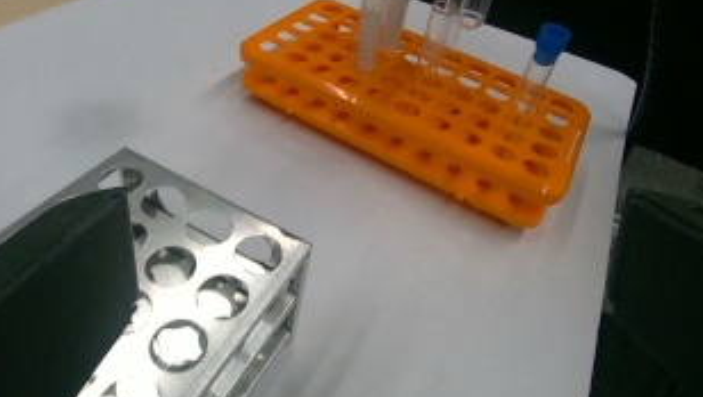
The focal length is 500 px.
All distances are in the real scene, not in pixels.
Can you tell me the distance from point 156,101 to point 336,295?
207 mm

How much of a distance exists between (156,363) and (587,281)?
267 mm

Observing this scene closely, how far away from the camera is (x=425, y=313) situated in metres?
0.28

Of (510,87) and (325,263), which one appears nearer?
(325,263)

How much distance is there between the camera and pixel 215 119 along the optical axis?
361mm

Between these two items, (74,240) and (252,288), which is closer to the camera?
(74,240)

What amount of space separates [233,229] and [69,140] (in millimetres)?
190

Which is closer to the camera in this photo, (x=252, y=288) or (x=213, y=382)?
(x=213, y=382)

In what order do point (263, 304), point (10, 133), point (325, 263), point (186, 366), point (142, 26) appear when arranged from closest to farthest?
point (186, 366), point (263, 304), point (325, 263), point (10, 133), point (142, 26)

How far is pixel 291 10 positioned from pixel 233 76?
144 mm

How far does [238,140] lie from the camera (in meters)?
0.35

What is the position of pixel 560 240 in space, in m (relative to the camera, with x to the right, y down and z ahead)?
(0.140, 0.028, 0.342)

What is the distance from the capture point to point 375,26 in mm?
325

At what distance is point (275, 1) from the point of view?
51.3 centimetres

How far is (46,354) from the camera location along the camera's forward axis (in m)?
0.06

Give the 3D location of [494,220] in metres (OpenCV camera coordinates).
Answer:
(0.096, 0.014, 0.343)

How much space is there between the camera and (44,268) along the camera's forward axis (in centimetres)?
6.0

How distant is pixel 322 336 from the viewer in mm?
258

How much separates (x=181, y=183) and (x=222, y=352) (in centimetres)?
8.1

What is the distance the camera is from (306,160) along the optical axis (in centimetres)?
34.9

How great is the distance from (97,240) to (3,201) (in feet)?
0.86

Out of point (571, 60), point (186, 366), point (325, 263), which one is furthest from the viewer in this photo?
point (571, 60)

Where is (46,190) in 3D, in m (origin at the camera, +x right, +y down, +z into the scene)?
(-0.183, -0.005, 0.288)
